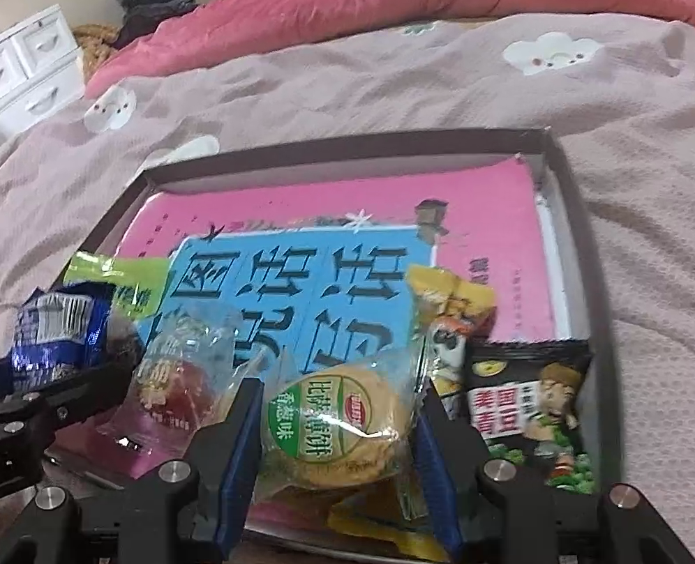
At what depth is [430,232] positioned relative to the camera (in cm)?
22.6

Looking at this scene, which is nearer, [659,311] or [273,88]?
[659,311]

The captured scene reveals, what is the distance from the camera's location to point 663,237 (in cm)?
16.9

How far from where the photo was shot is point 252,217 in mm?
276

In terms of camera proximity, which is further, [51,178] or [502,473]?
[51,178]

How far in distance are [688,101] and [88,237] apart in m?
0.46

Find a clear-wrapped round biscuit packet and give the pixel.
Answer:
[344, 432]

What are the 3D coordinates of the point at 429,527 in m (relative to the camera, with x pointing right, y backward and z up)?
(0.025, -0.110, -0.073)

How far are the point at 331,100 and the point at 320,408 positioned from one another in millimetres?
319

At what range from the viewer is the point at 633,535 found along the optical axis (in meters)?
0.05

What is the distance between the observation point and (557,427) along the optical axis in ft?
0.39

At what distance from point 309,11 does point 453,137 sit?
0.47 meters

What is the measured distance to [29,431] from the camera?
0.10 metres

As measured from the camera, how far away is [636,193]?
0.621ft

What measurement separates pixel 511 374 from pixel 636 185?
0.475 feet

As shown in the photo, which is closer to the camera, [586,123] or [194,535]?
[194,535]

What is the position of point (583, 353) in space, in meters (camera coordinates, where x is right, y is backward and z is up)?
(0.084, -0.136, -0.026)

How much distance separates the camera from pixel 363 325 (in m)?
0.20
